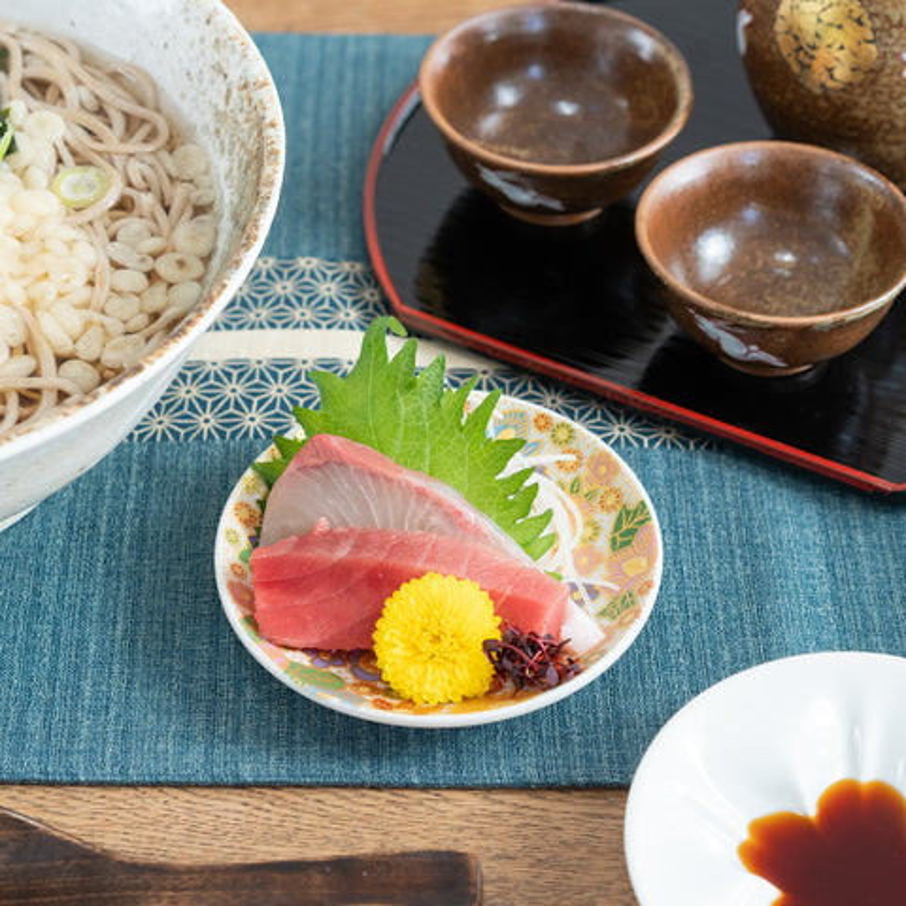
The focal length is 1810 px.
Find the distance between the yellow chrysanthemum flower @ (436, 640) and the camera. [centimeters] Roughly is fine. I'd say 45 cm.
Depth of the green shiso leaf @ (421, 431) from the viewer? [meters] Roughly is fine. Depth: 0.50 m.
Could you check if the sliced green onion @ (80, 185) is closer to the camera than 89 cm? Yes.
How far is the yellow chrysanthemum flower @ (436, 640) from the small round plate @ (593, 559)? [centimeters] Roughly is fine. Just about 6 cm.
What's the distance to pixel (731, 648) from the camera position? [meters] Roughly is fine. 0.50 m.
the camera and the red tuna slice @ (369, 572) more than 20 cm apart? Yes.
